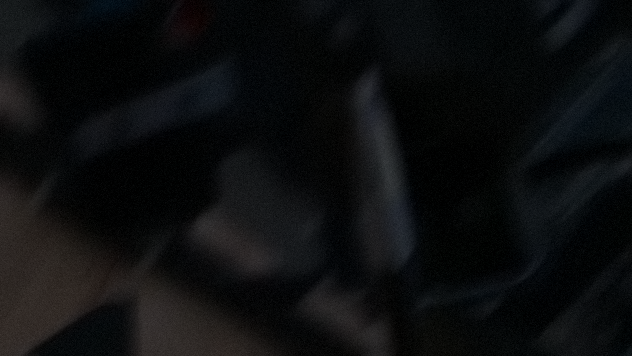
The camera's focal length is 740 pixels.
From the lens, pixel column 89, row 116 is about 8 in away.
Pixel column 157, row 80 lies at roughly 8 in from the camera.
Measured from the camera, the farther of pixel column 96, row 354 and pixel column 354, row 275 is pixel column 354, row 275.
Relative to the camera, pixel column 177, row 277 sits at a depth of 26 in.
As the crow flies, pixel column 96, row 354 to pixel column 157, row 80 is 5 in.
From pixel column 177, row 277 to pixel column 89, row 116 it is 18 in.
